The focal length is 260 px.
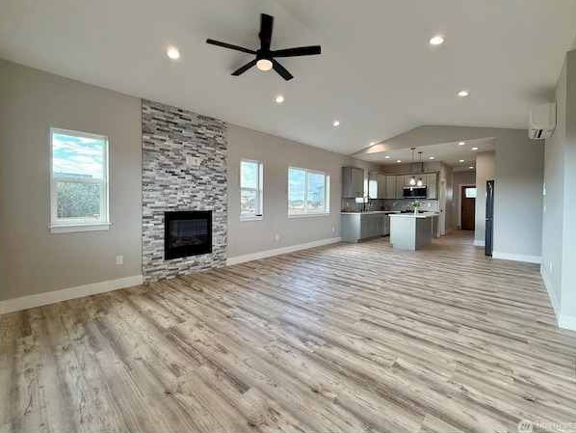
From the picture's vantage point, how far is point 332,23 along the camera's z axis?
2853 millimetres

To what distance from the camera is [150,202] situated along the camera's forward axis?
13.3 feet

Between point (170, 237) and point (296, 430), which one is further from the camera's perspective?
point (170, 237)

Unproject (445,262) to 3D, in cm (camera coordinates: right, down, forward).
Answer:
(322, 94, 545)

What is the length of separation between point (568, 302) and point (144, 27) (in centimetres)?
510

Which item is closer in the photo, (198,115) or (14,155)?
(14,155)

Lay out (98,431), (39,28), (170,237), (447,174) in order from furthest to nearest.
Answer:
(447,174)
(170,237)
(39,28)
(98,431)

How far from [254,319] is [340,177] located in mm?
6205

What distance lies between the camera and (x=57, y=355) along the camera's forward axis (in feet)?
6.95

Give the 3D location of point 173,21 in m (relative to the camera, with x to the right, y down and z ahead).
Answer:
(-1.17, -2.00, 2.68)

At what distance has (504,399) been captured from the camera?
1.69 m

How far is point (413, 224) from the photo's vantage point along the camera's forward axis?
684cm

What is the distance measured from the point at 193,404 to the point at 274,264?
3648 mm

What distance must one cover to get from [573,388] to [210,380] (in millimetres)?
2444

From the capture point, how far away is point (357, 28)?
9.41 feet

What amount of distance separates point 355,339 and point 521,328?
1718 mm

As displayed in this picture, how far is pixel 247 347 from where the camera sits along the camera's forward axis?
7.37 feet

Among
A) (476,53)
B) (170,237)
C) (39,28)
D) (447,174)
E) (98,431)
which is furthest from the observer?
(447,174)

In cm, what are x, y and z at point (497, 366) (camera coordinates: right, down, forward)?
(158, 113, 202)

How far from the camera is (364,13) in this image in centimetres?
262

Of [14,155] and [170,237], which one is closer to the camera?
[14,155]

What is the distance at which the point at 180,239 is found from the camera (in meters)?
4.48

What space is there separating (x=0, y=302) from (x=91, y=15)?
123 inches
